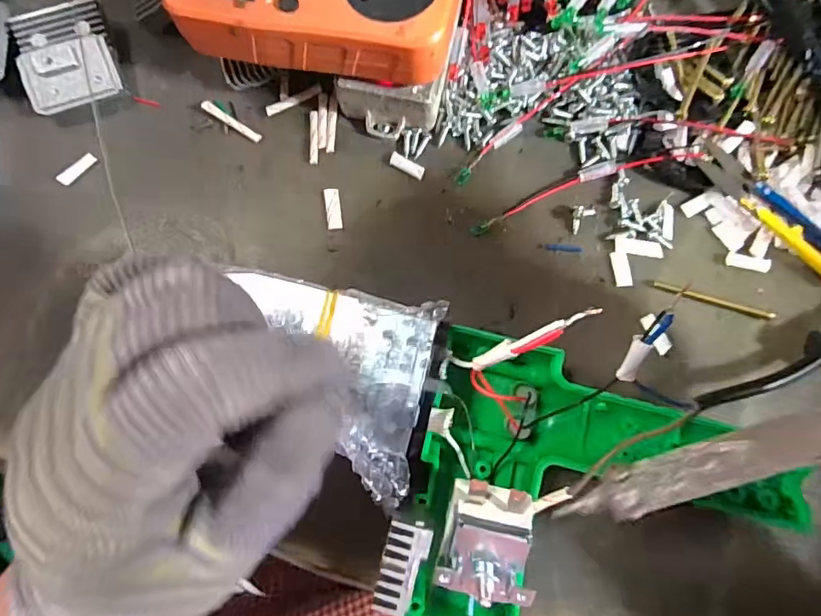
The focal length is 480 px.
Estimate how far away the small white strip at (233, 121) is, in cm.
26.6
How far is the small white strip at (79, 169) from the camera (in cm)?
25.8
